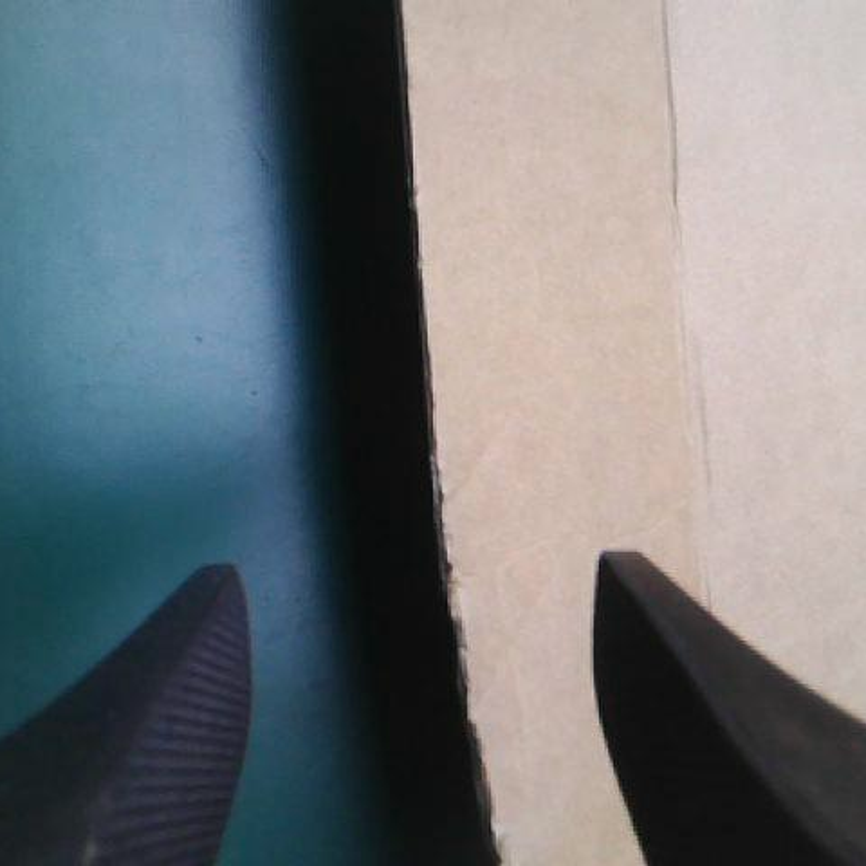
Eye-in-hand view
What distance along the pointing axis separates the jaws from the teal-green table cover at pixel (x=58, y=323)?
0.060 metres
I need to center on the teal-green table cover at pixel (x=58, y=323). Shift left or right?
Left
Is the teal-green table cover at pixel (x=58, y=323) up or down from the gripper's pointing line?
Up
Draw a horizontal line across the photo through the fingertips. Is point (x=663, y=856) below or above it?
Below
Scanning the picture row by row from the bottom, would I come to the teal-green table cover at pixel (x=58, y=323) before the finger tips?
No
